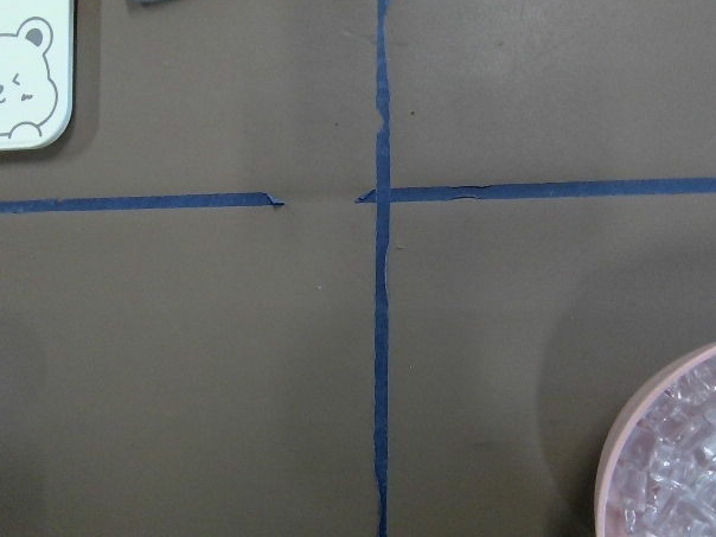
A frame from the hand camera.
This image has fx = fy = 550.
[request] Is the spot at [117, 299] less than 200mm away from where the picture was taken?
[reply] no
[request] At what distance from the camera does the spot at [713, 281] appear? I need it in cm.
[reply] 34.9cm
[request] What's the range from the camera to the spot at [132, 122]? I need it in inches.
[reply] 16.8in
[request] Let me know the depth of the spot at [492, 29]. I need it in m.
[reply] 0.379m
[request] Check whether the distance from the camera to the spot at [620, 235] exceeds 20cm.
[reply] yes
